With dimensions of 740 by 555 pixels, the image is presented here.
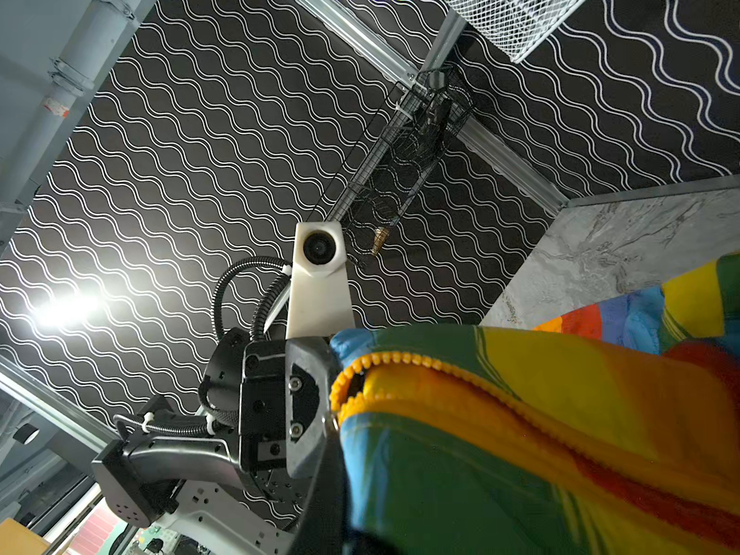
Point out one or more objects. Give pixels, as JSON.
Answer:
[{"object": "orange teeth", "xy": [397, 357]}]

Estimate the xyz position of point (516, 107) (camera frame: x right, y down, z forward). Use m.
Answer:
(0.265, -0.293, 0.583)

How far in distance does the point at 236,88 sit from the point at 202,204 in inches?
9.59

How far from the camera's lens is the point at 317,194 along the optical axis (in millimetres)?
685

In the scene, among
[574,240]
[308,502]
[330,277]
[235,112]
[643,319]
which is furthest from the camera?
[235,112]

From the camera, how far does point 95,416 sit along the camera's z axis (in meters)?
0.678

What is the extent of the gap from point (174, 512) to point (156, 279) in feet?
1.491

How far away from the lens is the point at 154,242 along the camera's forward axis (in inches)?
25.64

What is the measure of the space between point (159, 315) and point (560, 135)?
87.8 centimetres

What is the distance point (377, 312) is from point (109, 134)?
68.3 cm

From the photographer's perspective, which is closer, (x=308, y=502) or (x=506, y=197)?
(x=308, y=502)

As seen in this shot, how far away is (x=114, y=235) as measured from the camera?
639 mm

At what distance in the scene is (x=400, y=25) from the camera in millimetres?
572

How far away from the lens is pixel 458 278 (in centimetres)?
75.0

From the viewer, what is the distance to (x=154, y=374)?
684 mm

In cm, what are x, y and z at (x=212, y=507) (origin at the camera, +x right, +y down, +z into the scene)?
(-21.4, 29.0, 41.2)

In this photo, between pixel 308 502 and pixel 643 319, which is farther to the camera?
pixel 643 319

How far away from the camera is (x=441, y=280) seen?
2.446ft
